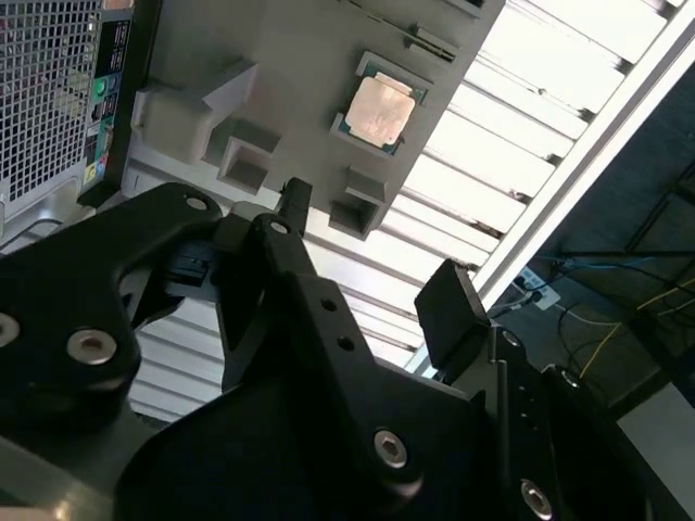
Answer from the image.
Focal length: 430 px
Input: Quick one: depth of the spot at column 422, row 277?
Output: The distance from the camera to the spot at column 422, row 277 comes out to 417 mm.
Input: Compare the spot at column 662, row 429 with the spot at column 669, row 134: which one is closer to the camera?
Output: Of the spot at column 662, row 429 and the spot at column 669, row 134, the one in front from the camera's view is the spot at column 669, row 134.
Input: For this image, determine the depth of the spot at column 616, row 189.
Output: The spot at column 616, row 189 has a depth from the camera of 1187 mm.
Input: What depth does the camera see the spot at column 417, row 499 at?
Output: The picture puts the spot at column 417, row 499 at a depth of 62 mm.
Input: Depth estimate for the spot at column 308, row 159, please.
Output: The distance from the camera to the spot at column 308, row 159 comes out to 352 mm.
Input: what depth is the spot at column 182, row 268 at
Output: In this image, the depth of the spot at column 182, row 268 is roughly 98 mm.
